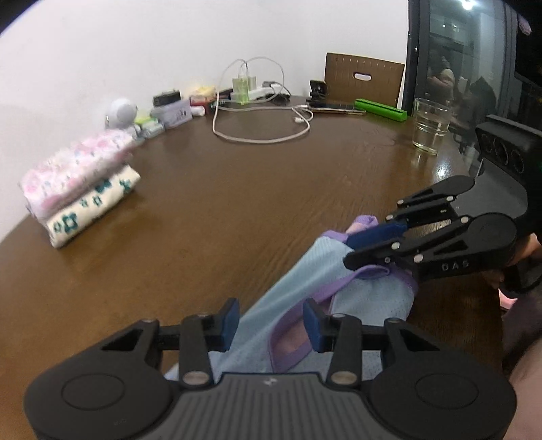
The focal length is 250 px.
How far from the camera would you say the point at x=392, y=170 is? In cm, please. Digits only.
36.5
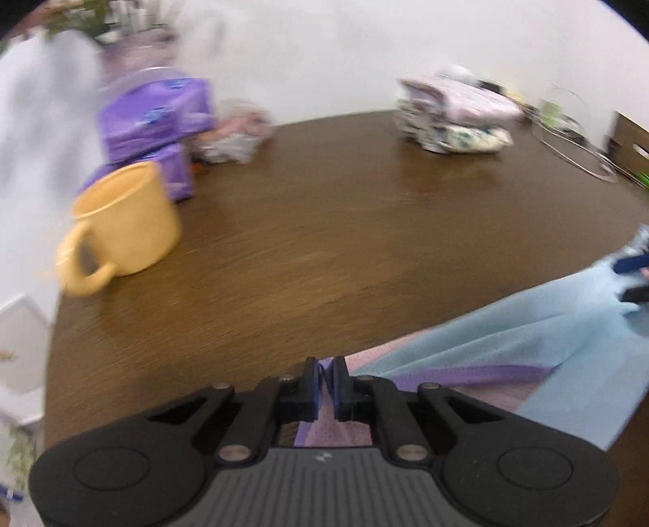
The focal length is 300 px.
How far from the camera would you say the point at x=386, y=272 is? In cm, please. Digits only.
25.5
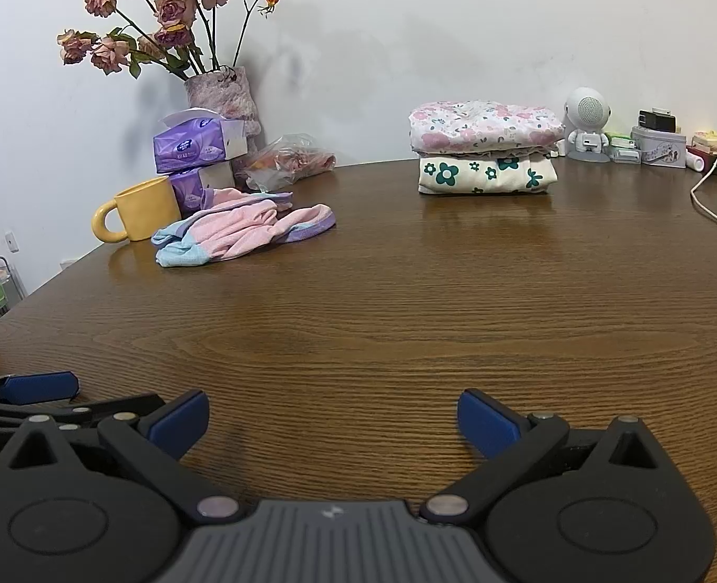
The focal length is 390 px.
How far from the camera would you say the point at x=382, y=450 is? In cm, please. Digits only.
15.6
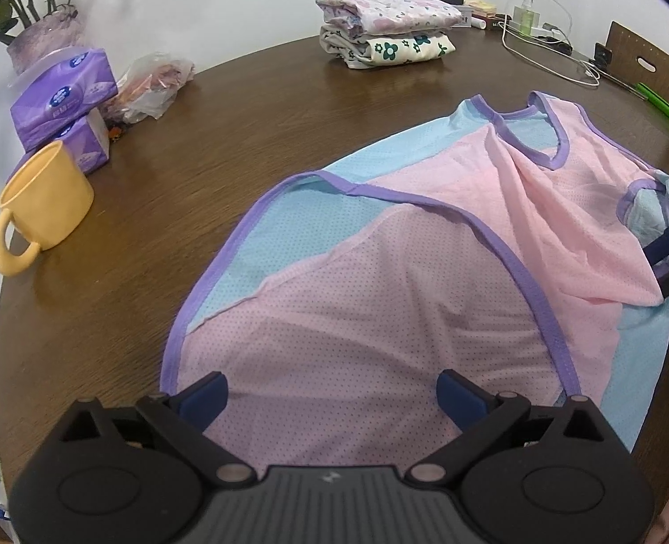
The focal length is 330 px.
How far from the camera would you say the point at x=431, y=137 is? In cm, please. Digits only.
27.0
